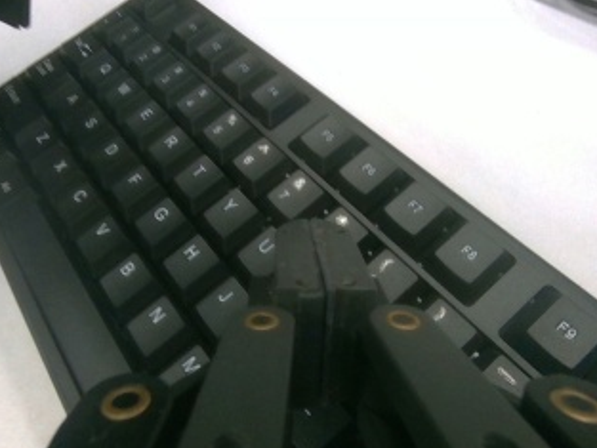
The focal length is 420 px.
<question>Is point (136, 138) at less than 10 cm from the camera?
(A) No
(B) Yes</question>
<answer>A</answer>
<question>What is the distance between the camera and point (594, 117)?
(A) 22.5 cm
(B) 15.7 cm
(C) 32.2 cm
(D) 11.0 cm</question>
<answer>B</answer>
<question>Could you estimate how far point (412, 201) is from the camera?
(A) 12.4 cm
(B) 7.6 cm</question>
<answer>A</answer>
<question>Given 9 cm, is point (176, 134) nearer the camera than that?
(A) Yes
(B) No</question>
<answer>B</answer>
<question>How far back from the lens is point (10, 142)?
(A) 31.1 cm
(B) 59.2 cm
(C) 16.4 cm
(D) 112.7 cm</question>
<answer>C</answer>
